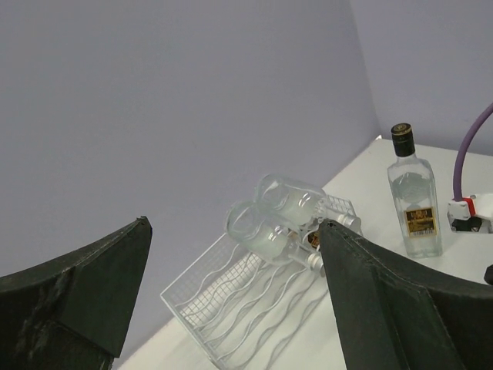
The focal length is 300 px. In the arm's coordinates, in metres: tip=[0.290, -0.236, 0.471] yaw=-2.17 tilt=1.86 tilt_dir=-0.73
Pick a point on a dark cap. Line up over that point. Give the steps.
Dark cap: at (403, 139)
Going straight down, the gripper lands: below the picture
Offset right in the picture ≈ 0.188 m
Offset up in the picture ≈ 0.314 m
Picture right, in the arm's axes = (cos(yaw), sin(yaw)) = (cos(-2.17), sin(-2.17)) = (-0.564, -0.826)
Picture up, in the arm's axes = (-sin(yaw), cos(yaw)) = (0.826, -0.564)
Move = offset right * picture right + offset up * picture up = 0.188 * (-0.564, -0.826) + 0.314 * (0.826, -0.564) = (0.153, -0.332) m
Target = tip + move = (0.290, -0.236) + (0.153, -0.332) = (0.443, -0.568) m
Distance to move = sqrt(0.153^2 + (-0.332)^2) = 0.366 m
Lined up already (within 0.02 m)? 0.366 >= 0.02, so no
